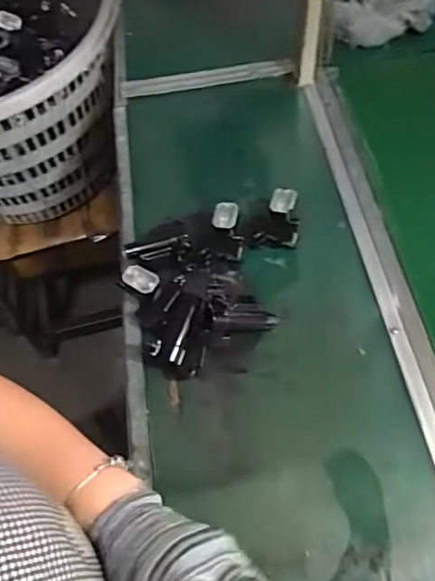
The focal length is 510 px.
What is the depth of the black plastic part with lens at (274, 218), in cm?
61.5
